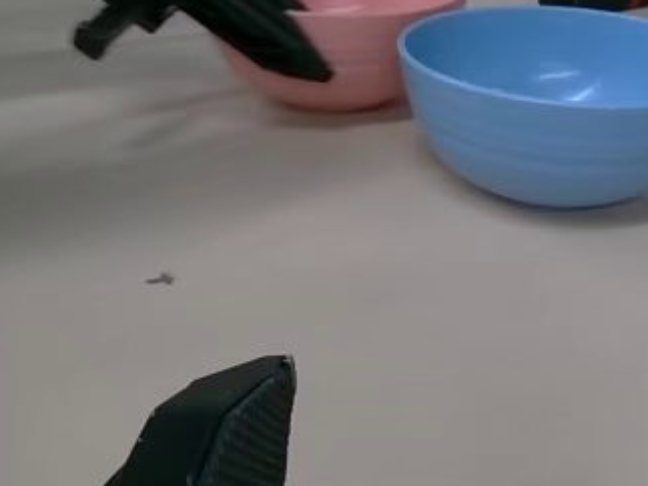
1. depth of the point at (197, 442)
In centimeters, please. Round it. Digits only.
7
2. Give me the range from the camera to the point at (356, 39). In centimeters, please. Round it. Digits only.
36
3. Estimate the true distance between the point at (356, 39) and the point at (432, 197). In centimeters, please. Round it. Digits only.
8
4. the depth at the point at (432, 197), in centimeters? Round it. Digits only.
32
